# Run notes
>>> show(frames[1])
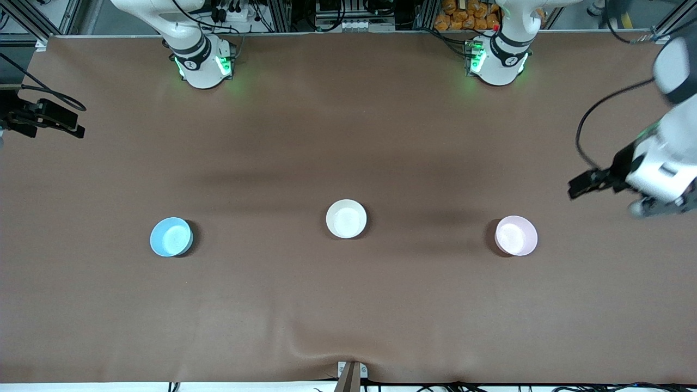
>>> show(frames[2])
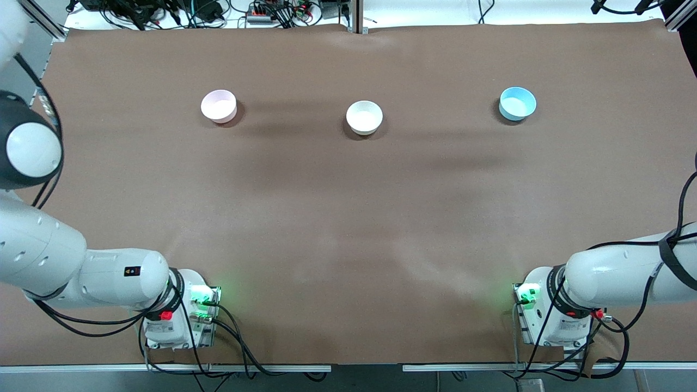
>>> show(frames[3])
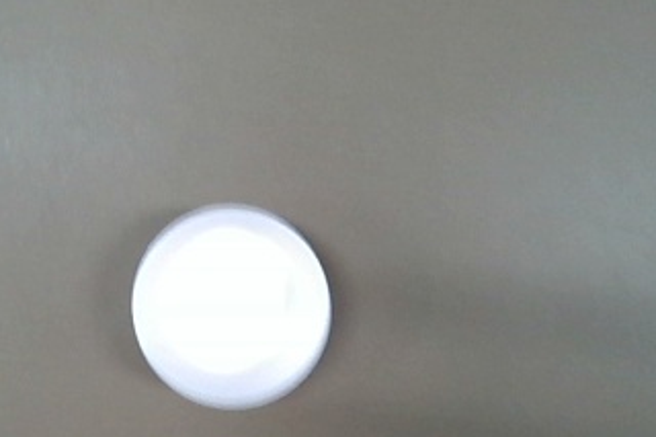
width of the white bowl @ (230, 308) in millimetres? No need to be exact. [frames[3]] ~124 millimeters
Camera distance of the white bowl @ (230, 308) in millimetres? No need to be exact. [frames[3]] ~512 millimeters
